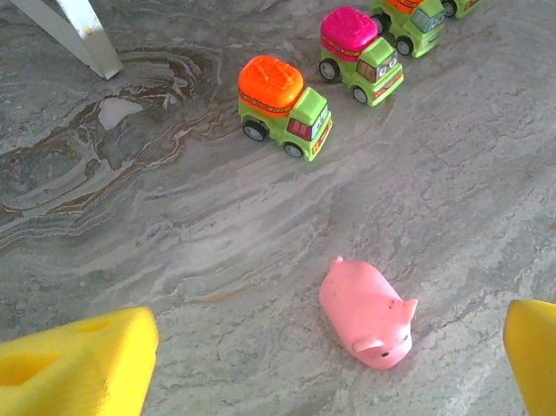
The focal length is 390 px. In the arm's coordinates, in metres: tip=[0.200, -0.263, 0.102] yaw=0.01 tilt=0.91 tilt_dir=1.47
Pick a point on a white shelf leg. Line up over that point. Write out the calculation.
White shelf leg: at (75, 10)
Where the gripper would land: (299, 345)
Error right in the image ≈ -0.106 m
Error up in the image ≈ 0.132 m
Image right, in the arm's axes = (cos(yaw), sin(yaw)) = (cos(0.01), sin(0.01)) = (1.000, 0.010)
Image up, in the arm's axes = (-sin(yaw), cos(yaw)) = (-0.010, 1.000)
Move = error right · image right + error up · image up = -0.106 · (1.000, 0.010) + 0.132 · (-0.010, 1.000) = (-0.107, 0.131) m
New position = tip + move = (0.200, -0.263) + (-0.107, 0.131) = (0.093, -0.132) m
Distance to move = √((-0.107)² + 0.131²) = 0.169 m
Lined up already (within 0.02 m)? 0.169 ≥ 0.02, so no
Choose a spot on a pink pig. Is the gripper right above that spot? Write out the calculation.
Pink pig: at (367, 314)
Where the gripper would land: (299, 345)
Error right in the image ≈ 0.025 m
Error up in the image ≈ 0.011 m
Image right, in the arm's axes = (cos(yaw), sin(yaw)) = (cos(0.01), sin(0.01)) = (1.000, 0.010)
Image up, in the arm's axes = (-sin(yaw), cos(yaw)) = (-0.010, 1.000)
Move = error right · image right + error up · image up = 0.025 · (1.000, 0.010) + 0.011 · (-0.010, 1.000) = (0.025, 0.011) m
New position = tip + move = (0.200, -0.263) + (0.025, 0.011) = (0.225, -0.252) m
Distance to move = √(0.025² + 0.011²) = 0.027 m
Lined up (within 0.02 m)? 0.027 ≥ 0.02, so no
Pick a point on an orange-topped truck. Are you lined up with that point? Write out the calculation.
Orange-topped truck: at (282, 107)
Where the gripper would land: (299, 345)
Error right in the image ≈ -0.013 m
Error up in the image ≈ 0.102 m
Image right, in the arm's axes = (cos(yaw), sin(yaw)) = (cos(0.01), sin(0.01)) = (1.000, 0.010)
Image up, in the arm's axes = (-sin(yaw), cos(yaw)) = (-0.010, 1.000)
Move = error right · image right + error up · image up = -0.013 · (1.000, 0.010) + 0.102 · (-0.010, 1.000) = (-0.014, 0.102) m
New position = tip + move = (0.200, -0.263) + (-0.014, 0.102) = (0.186, -0.161) m
Distance to move = √((-0.014)² + 0.102²) = 0.103 m
Lined up (within 0.02 m)? 0.103 ≥ 0.02, so no
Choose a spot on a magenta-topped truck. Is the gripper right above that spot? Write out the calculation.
Magenta-topped truck: at (360, 52)
Where the gripper would land: (299, 345)
Error right in the image ≈ 0.026 m
Error up in the image ≈ 0.143 m
Image right, in the arm's axes = (cos(yaw), sin(yaw)) = (cos(0.01), sin(0.01)) = (1.000, 0.010)
Image up, in the arm's axes = (-sin(yaw), cos(yaw)) = (-0.010, 1.000)
Move = error right · image right + error up · image up = 0.026 · (1.000, 0.010) + 0.143 · (-0.010, 1.000) = (0.025, 0.143) m
New position = tip + move = (0.200, -0.263) + (0.025, 0.143) = (0.225, -0.120) m
Distance to move = √(0.025² + 0.143²) = 0.145 m
Lined up (within 0.02 m)? 0.145 ≥ 0.02, so no
